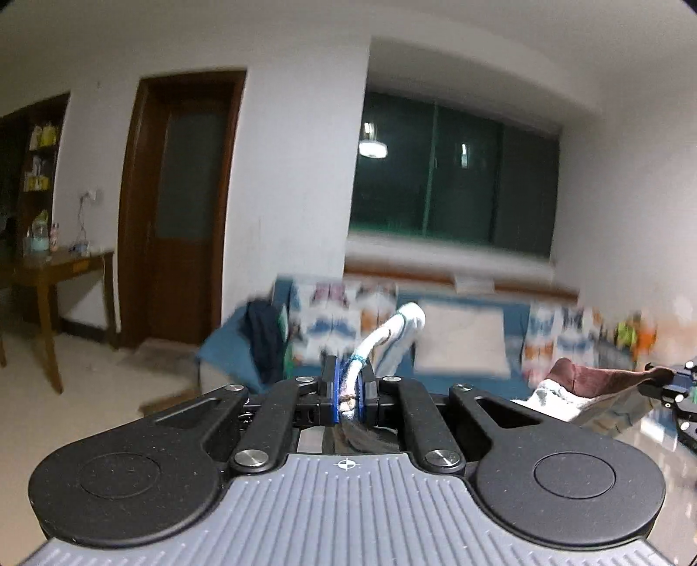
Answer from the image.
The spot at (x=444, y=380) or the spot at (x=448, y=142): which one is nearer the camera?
spot at (x=444, y=380)
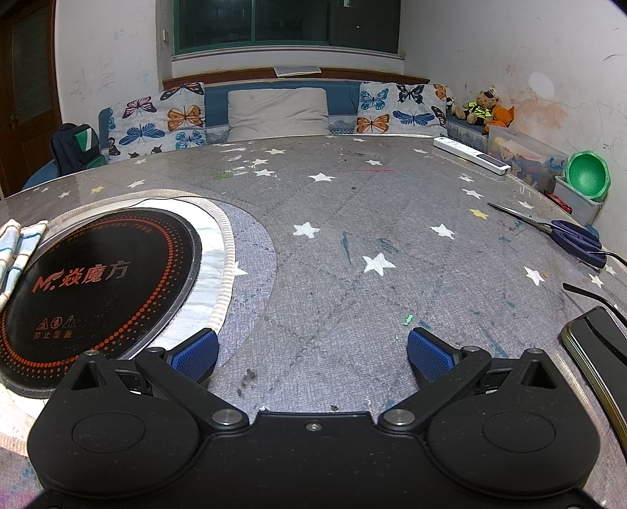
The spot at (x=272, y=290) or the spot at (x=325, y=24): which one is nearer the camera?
spot at (x=272, y=290)
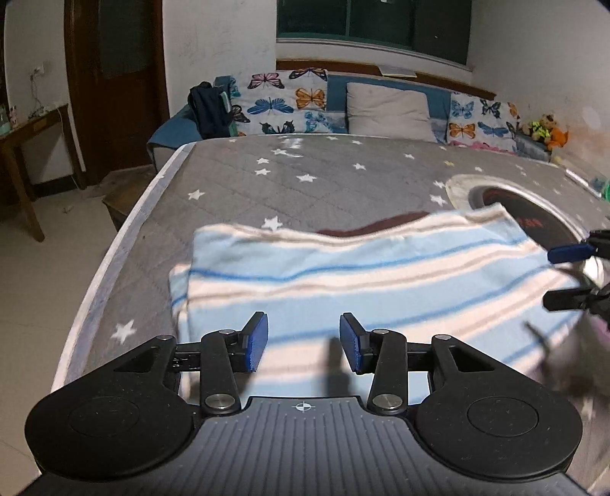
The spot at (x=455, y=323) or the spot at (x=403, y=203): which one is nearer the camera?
spot at (x=455, y=323)
